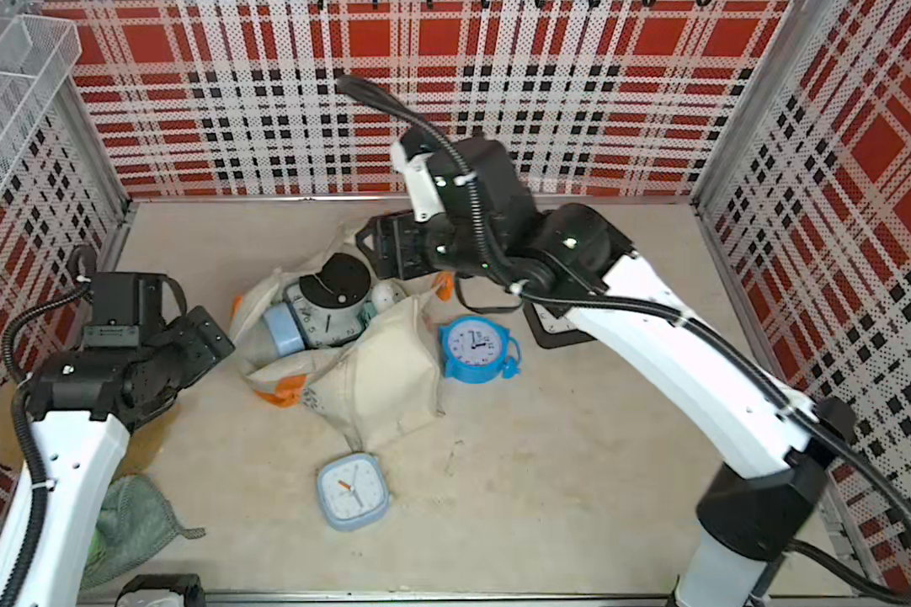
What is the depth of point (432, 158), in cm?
53.5
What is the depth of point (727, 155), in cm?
114.7
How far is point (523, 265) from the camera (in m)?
0.481
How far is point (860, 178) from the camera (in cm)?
86.3
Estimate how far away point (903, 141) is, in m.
0.788
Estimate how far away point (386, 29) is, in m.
0.994
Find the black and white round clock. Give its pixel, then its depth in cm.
(338, 286), 92.3 cm
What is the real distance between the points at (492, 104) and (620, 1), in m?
0.266
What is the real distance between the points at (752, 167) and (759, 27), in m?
0.257
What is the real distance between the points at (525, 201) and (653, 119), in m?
0.757
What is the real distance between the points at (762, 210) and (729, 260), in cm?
12.7
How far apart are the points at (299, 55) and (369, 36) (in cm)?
12.2
